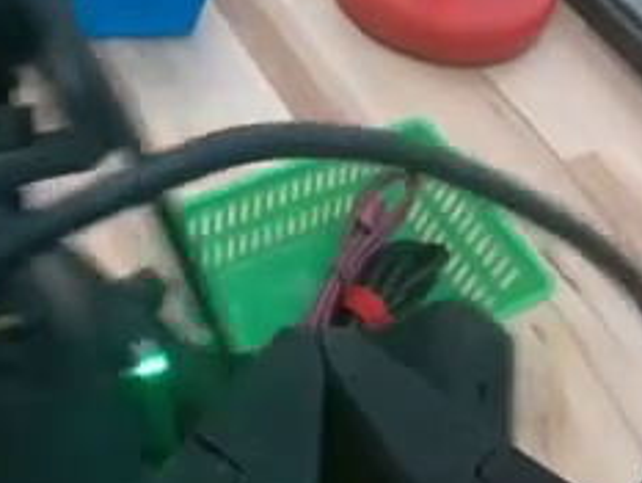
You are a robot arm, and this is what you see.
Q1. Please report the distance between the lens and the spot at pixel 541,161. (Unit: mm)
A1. Roughly 536 mm from the viewpoint.

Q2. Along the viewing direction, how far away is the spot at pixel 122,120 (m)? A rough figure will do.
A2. The depth is 0.21 m.

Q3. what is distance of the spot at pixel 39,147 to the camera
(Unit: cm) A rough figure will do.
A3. I'd say 19 cm.

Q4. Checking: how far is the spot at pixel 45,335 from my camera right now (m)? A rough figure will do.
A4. 0.15 m or so.

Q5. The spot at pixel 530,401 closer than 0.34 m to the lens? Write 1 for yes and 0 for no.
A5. 0

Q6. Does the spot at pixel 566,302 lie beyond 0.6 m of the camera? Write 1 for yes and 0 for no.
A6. 0

